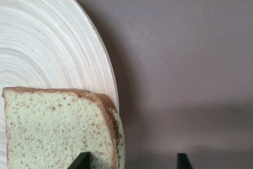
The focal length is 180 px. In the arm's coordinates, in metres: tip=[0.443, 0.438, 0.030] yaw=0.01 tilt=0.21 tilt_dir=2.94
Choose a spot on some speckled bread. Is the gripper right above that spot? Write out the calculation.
Speckled bread: at (54, 131)
Spot straight below the gripper: (141, 147)
Offset right in the image ≈ -0.075 m
Offset up in the image ≈ 0.028 m
Image right, in the arm's axes = (cos(yaw), sin(yaw)) = (cos(0.01), sin(0.01)) = (1.000, 0.010)
Image up, in the arm's axes = (-sin(yaw), cos(yaw)) = (-0.010, 1.000)
Move = offset right × image right + offset up × image up = -0.075 × (1.000, 0.010) + 0.028 × (-0.010, 1.000) = (-0.075, 0.027) m
Target = tip + move = (0.443, 0.438) + (-0.075, 0.027) = (0.368, 0.465) m
Distance to move = √((-0.075)² + 0.027²) = 0.080 m
Lined up (within 0.02 m)? 0.080 ≥ 0.02, so no
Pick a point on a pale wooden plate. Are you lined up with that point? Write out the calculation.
Pale wooden plate: at (45, 40)
Spot straight below the gripper: (141, 147)
Offset right in the image ≈ -0.095 m
Offset up in the image ≈ 0.117 m
Image right, in the arm's axes = (cos(yaw), sin(yaw)) = (cos(0.01), sin(0.01)) = (1.000, 0.010)
Image up, in the arm's axes = (-sin(yaw), cos(yaw)) = (-0.010, 1.000)
Move = offset right × image right + offset up × image up = -0.095 × (1.000, 0.010) + 0.117 × (-0.010, 1.000) = (-0.096, 0.116) m
Target = tip + move = (0.443, 0.438) + (-0.096, 0.116) = (0.347, 0.554) m
Distance to move = √((-0.096)² + 0.116²) = 0.151 m
Lined up (within 0.02 m)? 0.151 ≥ 0.02, so no
